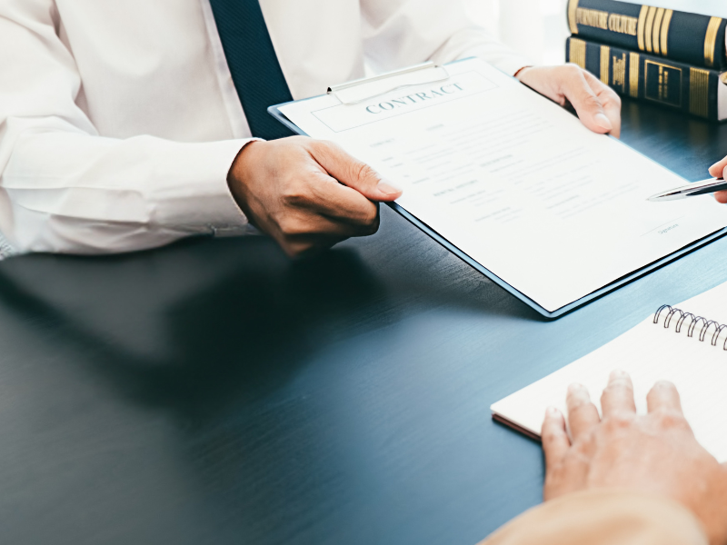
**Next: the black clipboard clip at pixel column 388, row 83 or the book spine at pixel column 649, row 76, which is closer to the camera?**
The closer one is the black clipboard clip.

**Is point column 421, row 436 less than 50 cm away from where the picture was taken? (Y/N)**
N

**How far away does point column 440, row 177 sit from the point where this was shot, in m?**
It's roughly 0.860 m from the lens.

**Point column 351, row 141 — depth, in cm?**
About 88.0 cm from the camera.

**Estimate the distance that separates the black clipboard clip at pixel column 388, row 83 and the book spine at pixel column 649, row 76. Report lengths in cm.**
I'd say 34.5 cm.

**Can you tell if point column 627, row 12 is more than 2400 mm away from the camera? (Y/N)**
N

